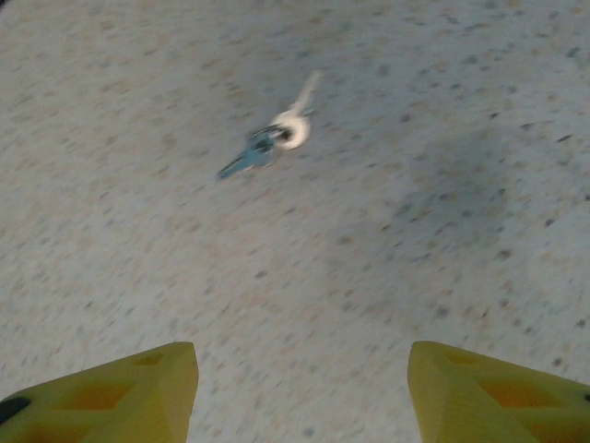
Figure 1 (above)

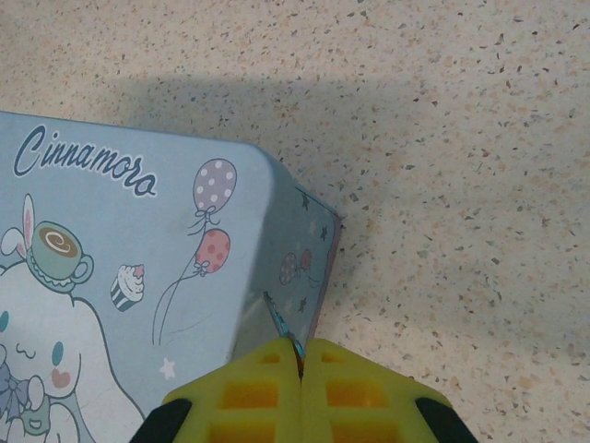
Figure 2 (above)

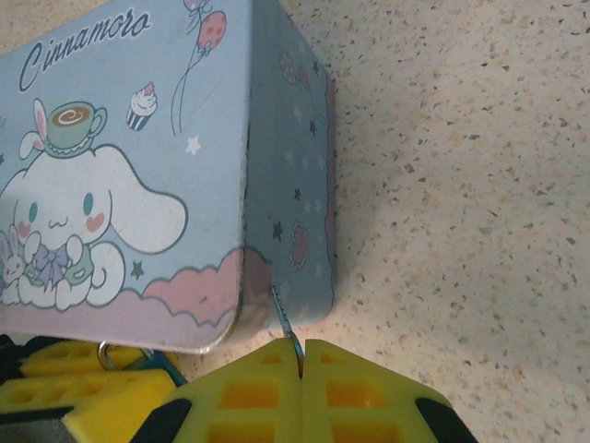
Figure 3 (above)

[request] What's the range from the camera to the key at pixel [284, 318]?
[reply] 10 centimetres
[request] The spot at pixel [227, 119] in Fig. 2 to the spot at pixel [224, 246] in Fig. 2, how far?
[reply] 12 centimetres
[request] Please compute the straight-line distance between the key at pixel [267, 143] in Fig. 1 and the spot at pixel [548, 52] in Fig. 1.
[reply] 10 centimetres
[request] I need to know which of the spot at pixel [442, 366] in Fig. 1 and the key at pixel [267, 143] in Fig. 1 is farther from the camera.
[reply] The key at pixel [267, 143] in Fig. 1
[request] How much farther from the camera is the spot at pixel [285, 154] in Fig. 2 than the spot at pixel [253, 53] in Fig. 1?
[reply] 5 centimetres
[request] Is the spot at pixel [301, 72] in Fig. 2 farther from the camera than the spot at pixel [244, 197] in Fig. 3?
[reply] Yes
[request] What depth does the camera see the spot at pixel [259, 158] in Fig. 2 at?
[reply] 11 centimetres
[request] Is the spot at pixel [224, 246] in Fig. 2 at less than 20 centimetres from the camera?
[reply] Yes
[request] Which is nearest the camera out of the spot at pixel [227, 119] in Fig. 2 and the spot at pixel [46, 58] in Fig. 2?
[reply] The spot at pixel [227, 119] in Fig. 2
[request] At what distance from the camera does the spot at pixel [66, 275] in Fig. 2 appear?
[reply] 13 centimetres
